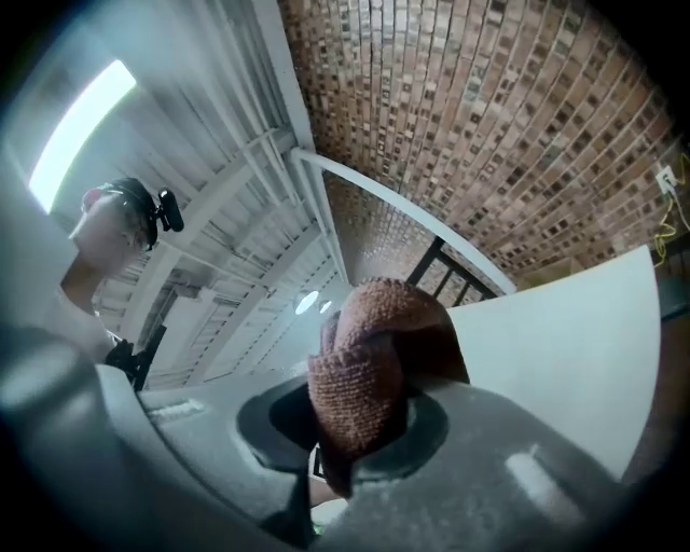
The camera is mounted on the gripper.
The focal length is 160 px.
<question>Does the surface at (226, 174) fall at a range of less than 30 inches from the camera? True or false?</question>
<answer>false</answer>
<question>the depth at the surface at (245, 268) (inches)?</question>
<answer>94.7 inches</answer>
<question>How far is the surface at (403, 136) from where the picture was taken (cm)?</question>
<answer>75.5 centimeters</answer>
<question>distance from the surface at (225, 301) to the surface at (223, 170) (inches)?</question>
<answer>82.2 inches</answer>
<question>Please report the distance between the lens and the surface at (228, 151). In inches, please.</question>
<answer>45.0 inches</answer>
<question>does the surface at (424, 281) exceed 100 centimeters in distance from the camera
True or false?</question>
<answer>true</answer>
